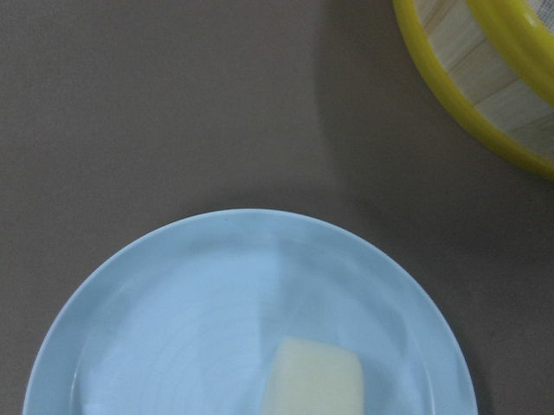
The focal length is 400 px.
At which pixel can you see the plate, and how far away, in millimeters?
(172,303), 183 millimeters

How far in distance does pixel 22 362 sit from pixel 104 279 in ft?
0.211

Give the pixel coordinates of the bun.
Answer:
(312, 376)

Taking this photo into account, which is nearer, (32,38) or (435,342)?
(435,342)

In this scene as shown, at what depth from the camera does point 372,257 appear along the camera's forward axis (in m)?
0.174

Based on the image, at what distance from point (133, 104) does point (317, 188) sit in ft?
0.318

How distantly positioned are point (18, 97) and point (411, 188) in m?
0.194

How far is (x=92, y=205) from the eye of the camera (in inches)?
7.50

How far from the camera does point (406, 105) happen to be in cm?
19.3

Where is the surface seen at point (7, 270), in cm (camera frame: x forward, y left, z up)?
(18.9, 12.7, -2.9)

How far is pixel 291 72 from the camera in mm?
194

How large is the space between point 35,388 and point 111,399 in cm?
3.1

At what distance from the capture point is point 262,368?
0.182 m

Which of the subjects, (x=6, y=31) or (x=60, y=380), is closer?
(x=60, y=380)

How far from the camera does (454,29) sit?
0.518 feet

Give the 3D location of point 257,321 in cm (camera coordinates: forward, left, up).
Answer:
(18.4, 0.9, -5.1)

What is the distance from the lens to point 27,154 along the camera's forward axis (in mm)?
192

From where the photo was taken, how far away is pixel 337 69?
0.194 meters
